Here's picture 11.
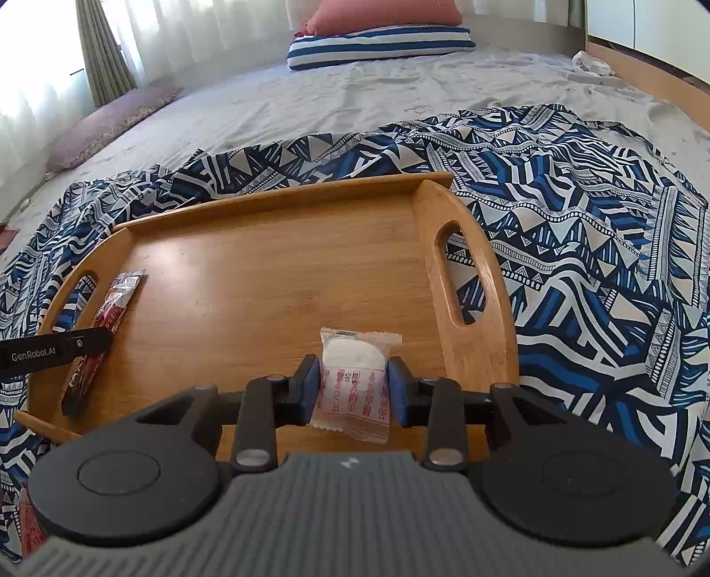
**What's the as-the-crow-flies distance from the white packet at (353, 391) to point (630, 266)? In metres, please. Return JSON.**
{"answer_m": 0.222}

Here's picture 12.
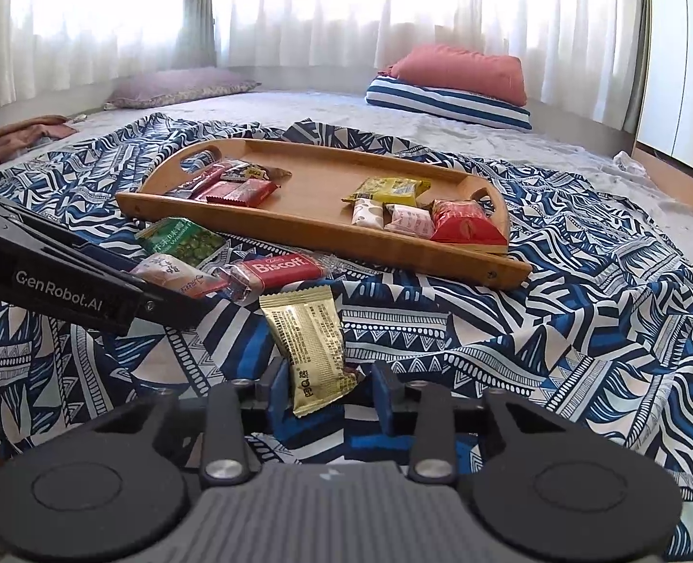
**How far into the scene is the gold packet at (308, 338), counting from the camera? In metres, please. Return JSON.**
{"answer_m": 0.157}

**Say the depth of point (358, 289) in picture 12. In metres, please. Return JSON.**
{"answer_m": 0.224}

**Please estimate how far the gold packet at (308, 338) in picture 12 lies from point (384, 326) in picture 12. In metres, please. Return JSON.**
{"answer_m": 0.065}

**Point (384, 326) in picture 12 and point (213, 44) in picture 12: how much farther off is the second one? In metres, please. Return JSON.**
{"answer_m": 1.312}

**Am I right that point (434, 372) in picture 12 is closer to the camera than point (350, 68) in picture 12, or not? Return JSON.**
{"answer": true}

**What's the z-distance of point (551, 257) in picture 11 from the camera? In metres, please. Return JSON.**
{"answer_m": 0.215}

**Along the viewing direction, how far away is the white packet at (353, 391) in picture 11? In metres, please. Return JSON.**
{"answer_m": 0.147}

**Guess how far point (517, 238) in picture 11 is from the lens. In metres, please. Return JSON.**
{"answer_m": 0.231}

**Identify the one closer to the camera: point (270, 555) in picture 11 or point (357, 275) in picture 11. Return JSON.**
{"answer": "point (270, 555) in picture 11"}

